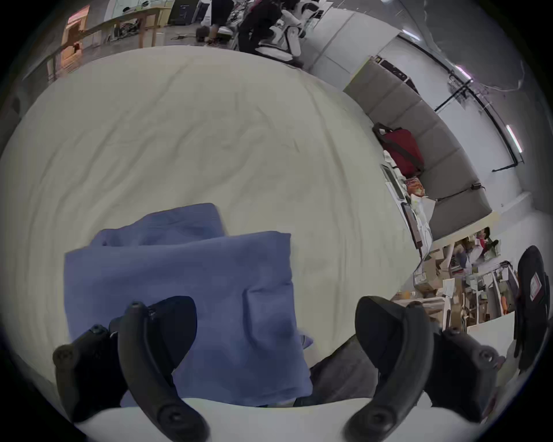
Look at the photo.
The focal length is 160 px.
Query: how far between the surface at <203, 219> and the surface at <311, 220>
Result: Approximately 137 millimeters.
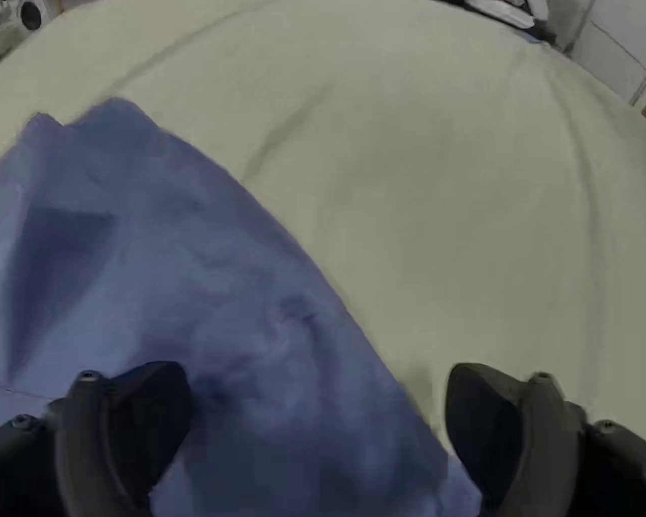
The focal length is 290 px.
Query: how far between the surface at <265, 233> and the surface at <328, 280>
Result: Approximately 37 millimeters.
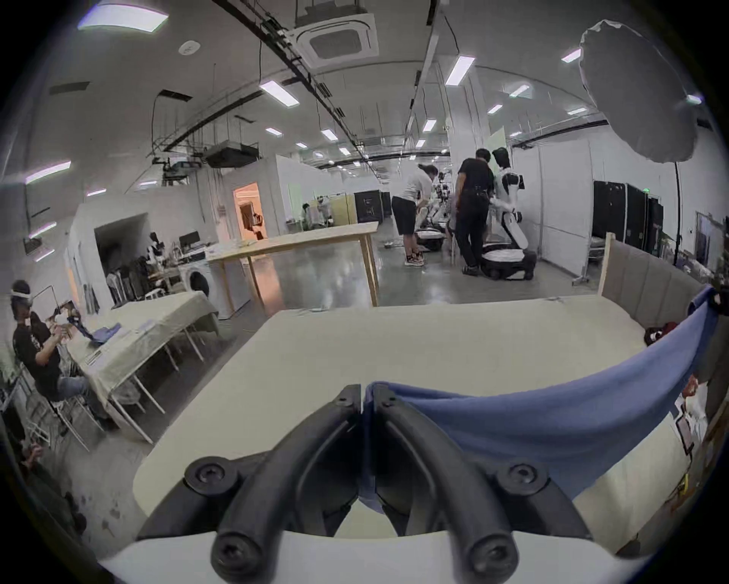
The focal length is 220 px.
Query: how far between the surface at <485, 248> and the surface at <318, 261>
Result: Approximately 3110 millimeters.
